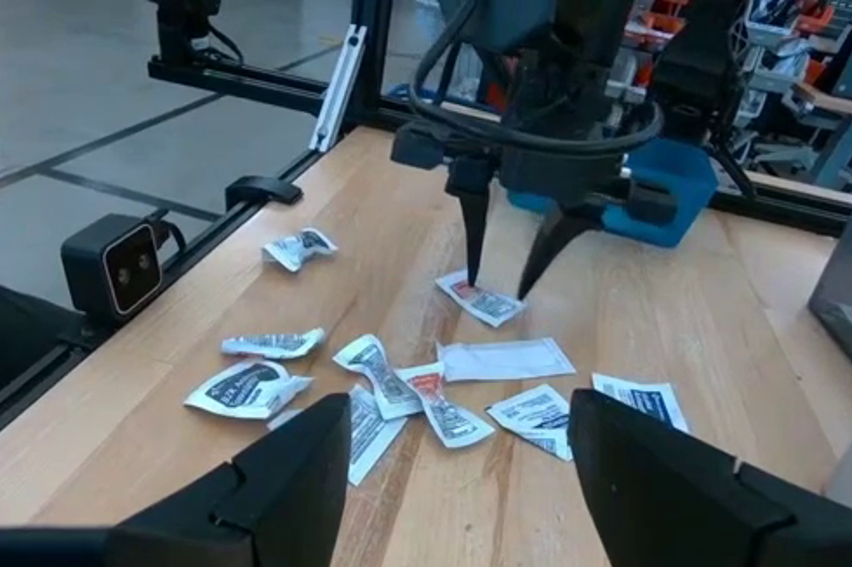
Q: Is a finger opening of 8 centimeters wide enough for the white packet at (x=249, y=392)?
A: Yes
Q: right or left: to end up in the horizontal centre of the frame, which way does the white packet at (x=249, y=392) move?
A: Right
